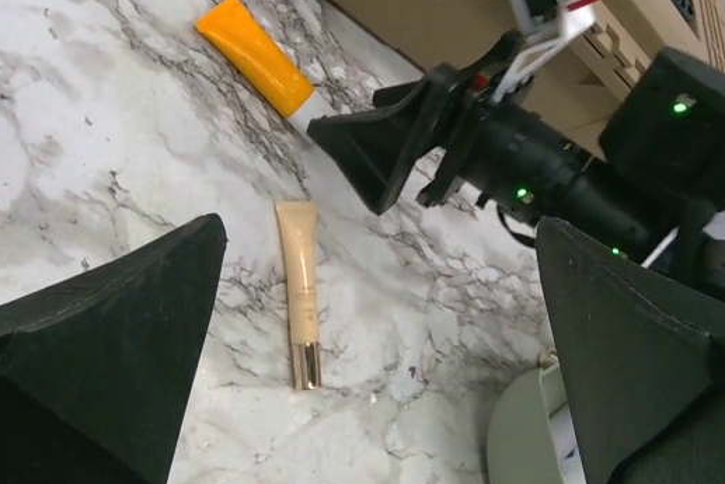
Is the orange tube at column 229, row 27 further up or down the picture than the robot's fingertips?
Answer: up
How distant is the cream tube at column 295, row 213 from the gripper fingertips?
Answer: approx 0.26 m
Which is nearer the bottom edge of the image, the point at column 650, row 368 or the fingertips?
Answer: the point at column 650, row 368
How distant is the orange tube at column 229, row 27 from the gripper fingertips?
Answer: approx 0.29 m
